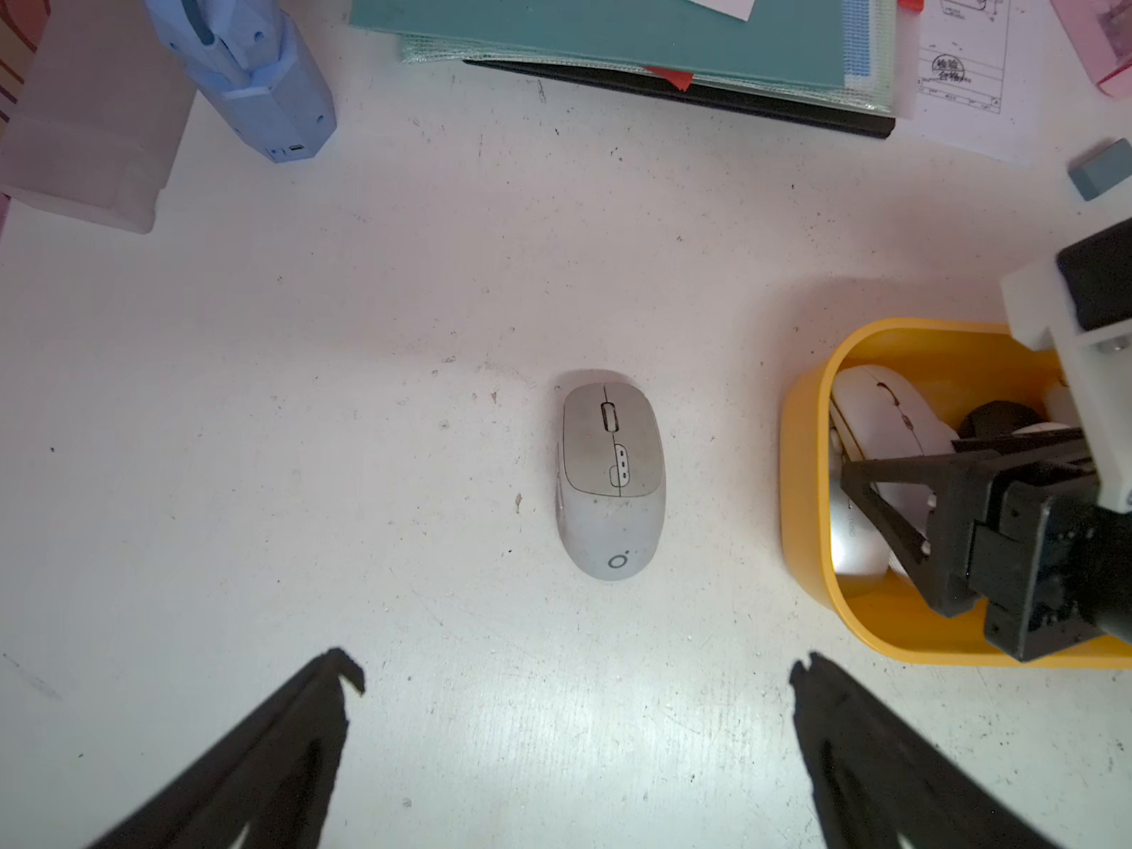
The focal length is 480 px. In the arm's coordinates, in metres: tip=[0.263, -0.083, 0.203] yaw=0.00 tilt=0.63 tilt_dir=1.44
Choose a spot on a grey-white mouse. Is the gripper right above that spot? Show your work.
Grey-white mouse: at (612, 472)
Where the gripper would land: (538, 561)
Error right in the picture ≈ 0.039 m
Error up in the picture ≈ 0.048 m
Picture right, in the arm's axes = (cos(yaw), sin(yaw)) = (cos(0.00), sin(0.00)) = (1.000, 0.000)
Picture up, in the arm's axes = (-sin(yaw), cos(yaw)) = (0.000, 1.000)
Move = error right × picture right + error up × picture up = 0.039 × (1.000, 0.000) + 0.048 × (0.000, 1.000) = (0.039, 0.048) m
Goal = tip + move = (0.263, -0.083) + (0.039, 0.048) = (0.302, -0.035) m
Distance to move = √(0.039² + 0.048²) = 0.062 m
Lined up (within 0.02 m)? 0.062 ≥ 0.02, so no
